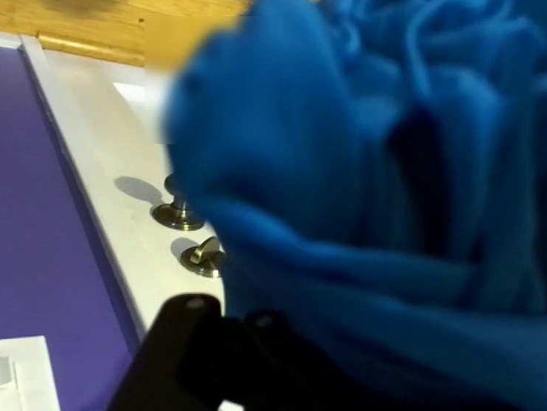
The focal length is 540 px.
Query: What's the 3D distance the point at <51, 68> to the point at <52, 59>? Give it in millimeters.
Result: 140 mm.
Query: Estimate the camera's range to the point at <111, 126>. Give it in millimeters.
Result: 973 mm.
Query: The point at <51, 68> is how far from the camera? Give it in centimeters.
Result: 115.2 cm.
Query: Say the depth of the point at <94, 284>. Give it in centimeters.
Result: 53.6 cm.
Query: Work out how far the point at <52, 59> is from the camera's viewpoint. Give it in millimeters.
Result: 1274 mm.
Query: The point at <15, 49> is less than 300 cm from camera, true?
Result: Yes.
